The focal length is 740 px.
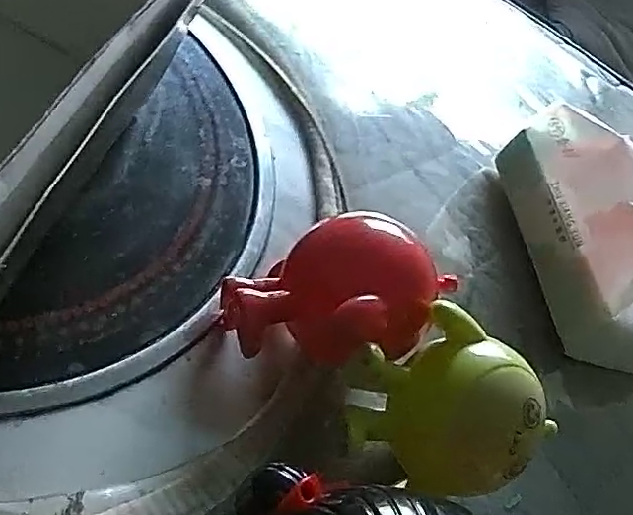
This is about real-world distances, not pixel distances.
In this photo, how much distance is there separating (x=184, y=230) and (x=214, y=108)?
70 mm

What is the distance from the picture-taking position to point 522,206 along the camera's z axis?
341 millimetres

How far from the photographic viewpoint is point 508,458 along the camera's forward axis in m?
0.194

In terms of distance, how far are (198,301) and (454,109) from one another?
8.72 inches

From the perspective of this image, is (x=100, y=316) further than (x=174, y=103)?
No

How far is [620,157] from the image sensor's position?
12.39 inches

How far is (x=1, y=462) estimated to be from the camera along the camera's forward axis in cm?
16.5

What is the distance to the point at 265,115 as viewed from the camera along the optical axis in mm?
306

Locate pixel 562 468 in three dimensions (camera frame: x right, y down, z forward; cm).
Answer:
(9.5, 8.1, 26.4)

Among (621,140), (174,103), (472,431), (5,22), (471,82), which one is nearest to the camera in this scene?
(472,431)

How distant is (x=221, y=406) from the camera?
0.209 m

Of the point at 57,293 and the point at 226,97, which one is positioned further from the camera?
the point at 226,97

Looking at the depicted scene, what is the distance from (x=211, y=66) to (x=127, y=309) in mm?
136

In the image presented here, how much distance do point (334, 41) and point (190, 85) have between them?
0.105 metres

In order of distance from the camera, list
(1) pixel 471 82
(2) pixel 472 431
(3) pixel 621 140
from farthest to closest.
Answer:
(1) pixel 471 82 → (3) pixel 621 140 → (2) pixel 472 431

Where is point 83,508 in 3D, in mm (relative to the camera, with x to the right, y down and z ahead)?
(-59, 60, 167)

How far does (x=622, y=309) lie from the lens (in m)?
0.279

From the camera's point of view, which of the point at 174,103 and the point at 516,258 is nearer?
the point at 174,103

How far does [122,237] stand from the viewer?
229 mm

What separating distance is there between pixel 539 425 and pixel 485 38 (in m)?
0.358

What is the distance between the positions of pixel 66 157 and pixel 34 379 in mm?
66

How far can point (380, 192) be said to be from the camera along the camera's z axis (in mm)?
310

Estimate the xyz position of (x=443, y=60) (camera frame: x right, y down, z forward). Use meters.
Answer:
(0.074, -0.120, 0.426)
